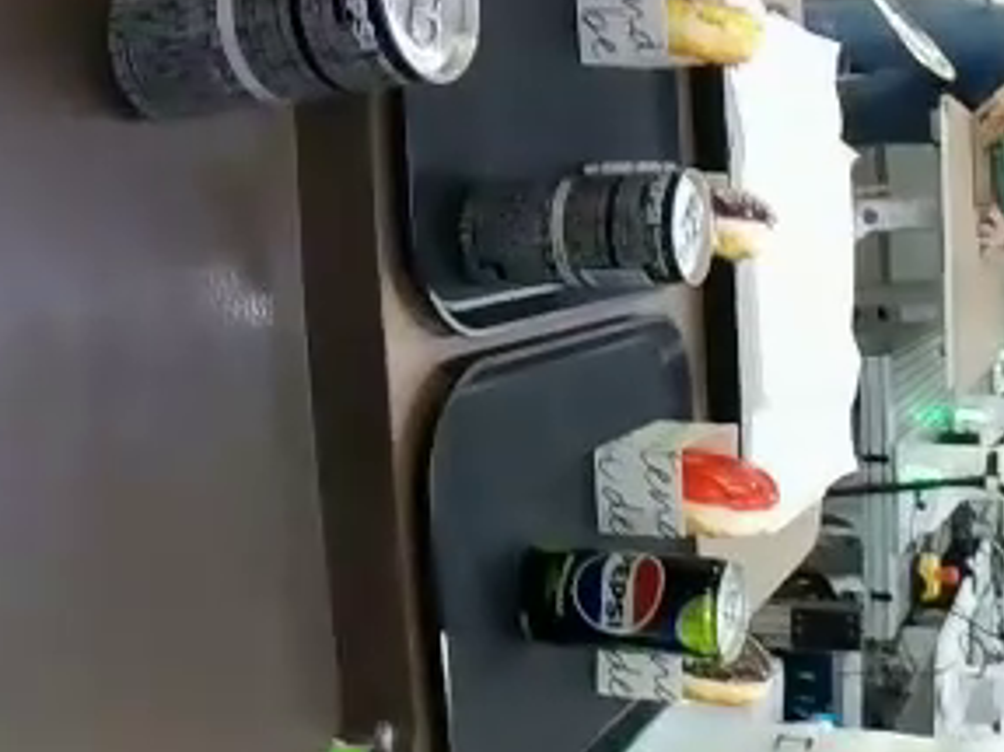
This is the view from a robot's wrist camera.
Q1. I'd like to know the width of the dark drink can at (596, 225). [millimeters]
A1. 52

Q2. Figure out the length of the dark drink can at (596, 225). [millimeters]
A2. 115

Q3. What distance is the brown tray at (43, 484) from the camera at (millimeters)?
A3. 354

